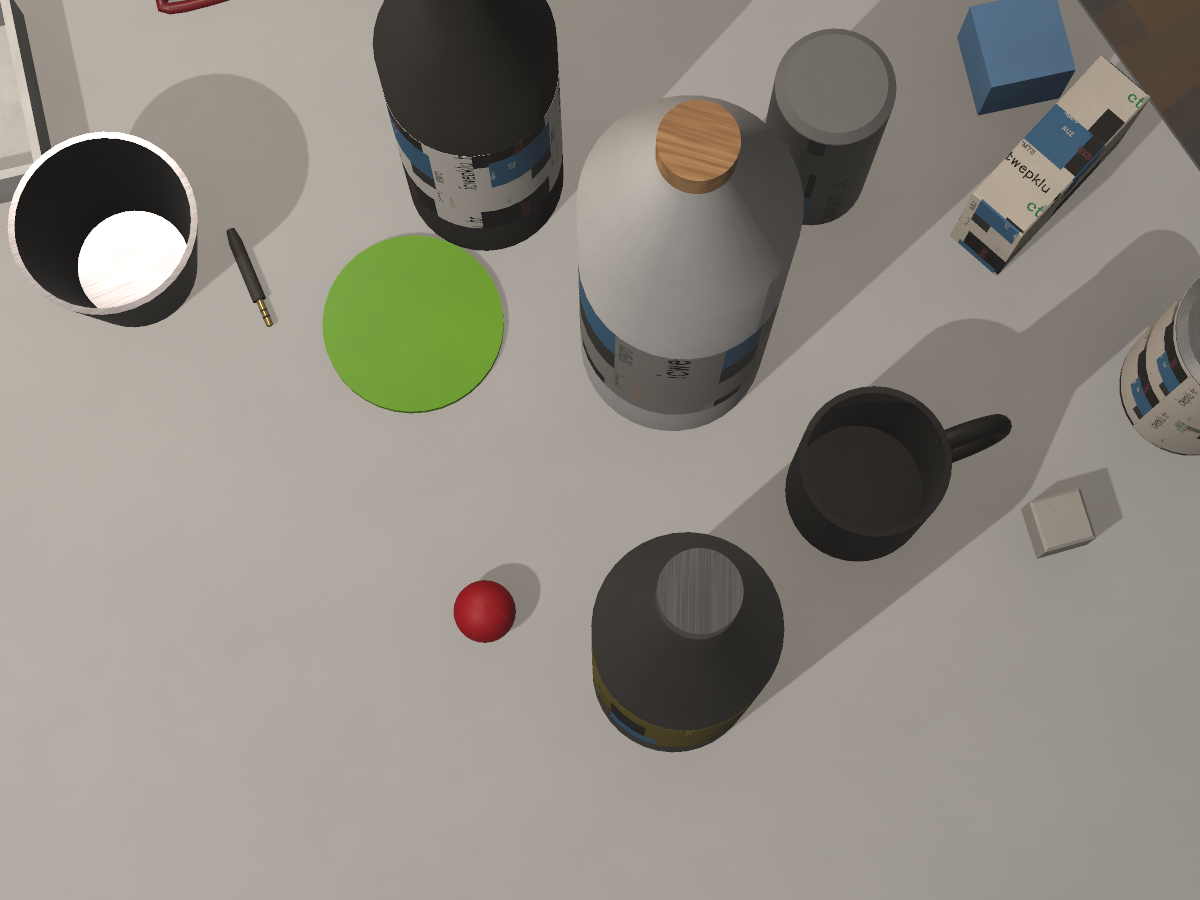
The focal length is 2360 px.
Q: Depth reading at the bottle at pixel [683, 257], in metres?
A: 0.880m
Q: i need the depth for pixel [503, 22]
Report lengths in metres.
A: 0.930m
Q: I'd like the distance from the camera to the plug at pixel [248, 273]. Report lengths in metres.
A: 1.140m
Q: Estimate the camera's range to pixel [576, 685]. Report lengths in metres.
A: 1.110m
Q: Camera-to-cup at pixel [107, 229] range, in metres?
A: 1.147m
